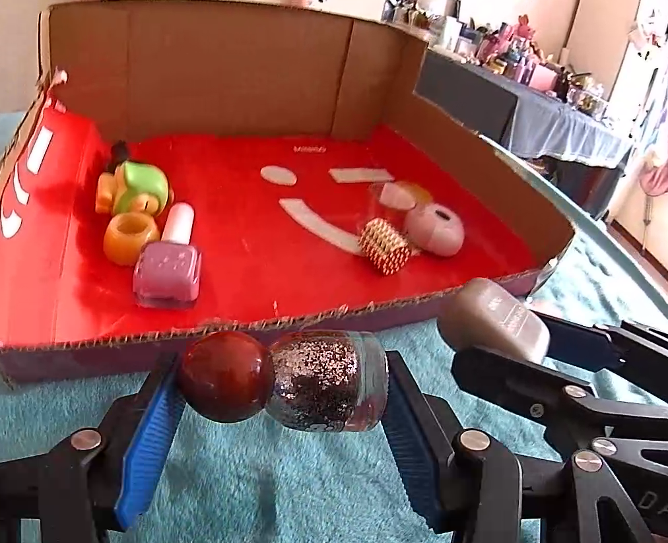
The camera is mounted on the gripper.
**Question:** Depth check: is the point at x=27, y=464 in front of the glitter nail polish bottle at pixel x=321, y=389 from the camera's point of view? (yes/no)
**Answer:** yes

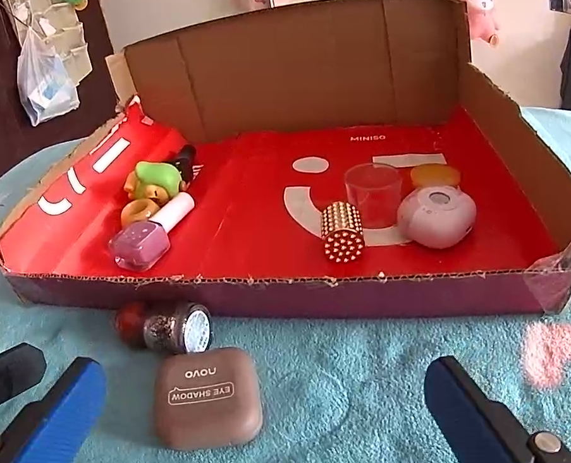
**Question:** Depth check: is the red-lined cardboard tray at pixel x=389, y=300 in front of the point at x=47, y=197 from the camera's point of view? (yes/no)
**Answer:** yes

